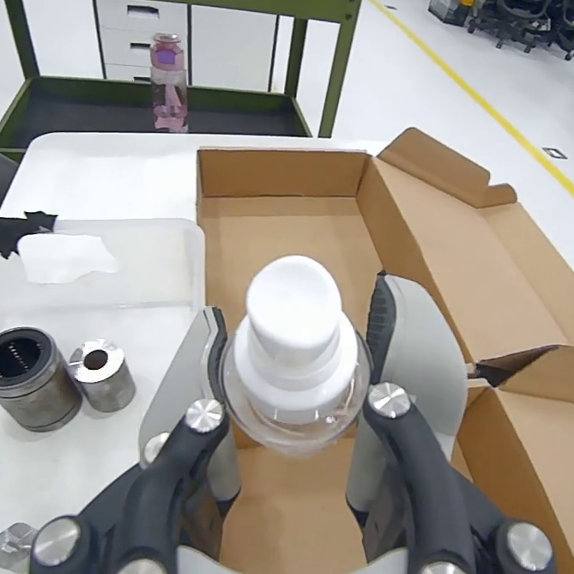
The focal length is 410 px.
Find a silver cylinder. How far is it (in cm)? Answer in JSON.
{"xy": [21, 356], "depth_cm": 30.6}
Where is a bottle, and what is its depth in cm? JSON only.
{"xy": [296, 365], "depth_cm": 8.6}
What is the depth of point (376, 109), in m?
2.18
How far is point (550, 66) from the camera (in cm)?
346.6
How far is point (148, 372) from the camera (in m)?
0.36
